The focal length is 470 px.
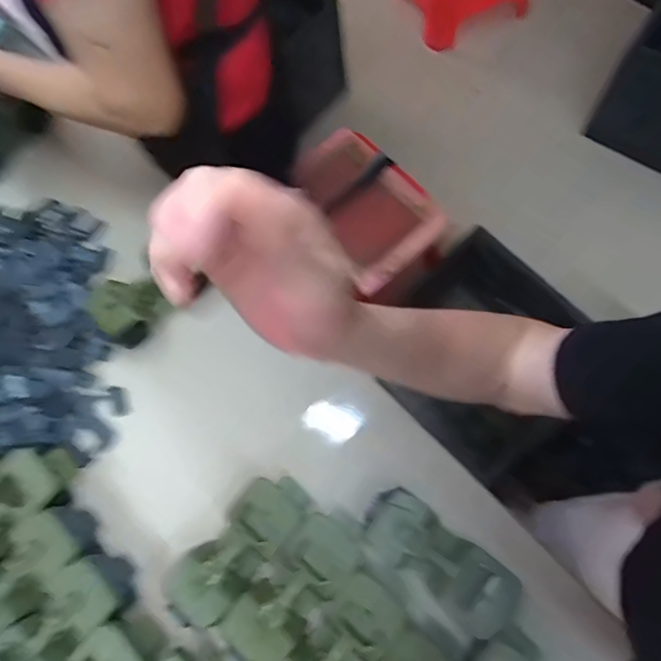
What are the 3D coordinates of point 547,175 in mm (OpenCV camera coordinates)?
(712, -506, 1547)

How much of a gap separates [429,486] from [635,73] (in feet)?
4.15

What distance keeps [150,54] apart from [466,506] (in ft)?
2.06

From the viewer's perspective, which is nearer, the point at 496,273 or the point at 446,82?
the point at 496,273

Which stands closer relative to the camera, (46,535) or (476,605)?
(476,605)

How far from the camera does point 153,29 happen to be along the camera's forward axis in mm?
483

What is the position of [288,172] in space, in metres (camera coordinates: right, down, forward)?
(-0.081, -0.308, 0.946)

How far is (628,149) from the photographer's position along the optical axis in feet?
4.60

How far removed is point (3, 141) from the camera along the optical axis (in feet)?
2.56

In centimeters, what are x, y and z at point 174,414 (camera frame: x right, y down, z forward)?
(-22.1, 12.1, 68.3)

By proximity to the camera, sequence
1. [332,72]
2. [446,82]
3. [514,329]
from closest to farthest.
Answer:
1. [514,329]
2. [332,72]
3. [446,82]

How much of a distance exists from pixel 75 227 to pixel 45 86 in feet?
0.89

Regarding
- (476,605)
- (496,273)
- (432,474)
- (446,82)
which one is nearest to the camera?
(476,605)

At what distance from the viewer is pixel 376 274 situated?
3.006ft

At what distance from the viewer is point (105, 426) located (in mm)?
676

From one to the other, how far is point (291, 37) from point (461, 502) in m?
1.37

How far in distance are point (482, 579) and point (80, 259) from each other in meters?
0.71

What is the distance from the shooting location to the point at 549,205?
1704 mm

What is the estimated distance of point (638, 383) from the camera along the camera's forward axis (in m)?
0.35

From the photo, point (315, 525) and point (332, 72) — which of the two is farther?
point (332, 72)

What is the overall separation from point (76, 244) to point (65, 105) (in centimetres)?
25.9

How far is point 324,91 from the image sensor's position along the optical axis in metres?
1.52

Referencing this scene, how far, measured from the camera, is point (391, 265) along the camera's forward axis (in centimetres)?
91.6
